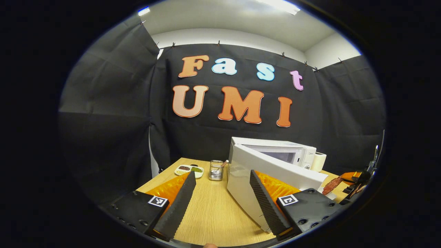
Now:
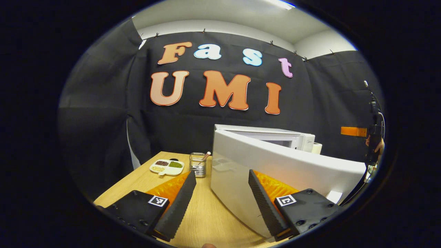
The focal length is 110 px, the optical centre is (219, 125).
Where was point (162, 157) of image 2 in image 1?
[183, 163]
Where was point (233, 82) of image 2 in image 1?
[248, 97]
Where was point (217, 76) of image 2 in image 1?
[234, 92]
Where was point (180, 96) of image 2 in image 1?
[201, 109]
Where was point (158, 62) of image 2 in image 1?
[179, 75]
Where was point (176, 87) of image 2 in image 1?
[197, 101]
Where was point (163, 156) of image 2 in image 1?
[184, 162]
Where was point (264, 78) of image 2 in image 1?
[276, 93]
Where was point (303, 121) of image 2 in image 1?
[312, 132]
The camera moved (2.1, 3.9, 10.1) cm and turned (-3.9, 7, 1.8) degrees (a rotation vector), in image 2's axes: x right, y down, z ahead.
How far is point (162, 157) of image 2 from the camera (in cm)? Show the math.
Match in image 1: (183, 163)
Lens distortion: too large to triangulate
Depth by eye ≈ 58.3 cm
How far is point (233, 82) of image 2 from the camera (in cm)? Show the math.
Match in image 1: (248, 97)
Lens distortion: too large to triangulate
Depth by eye ≈ 77.2 cm
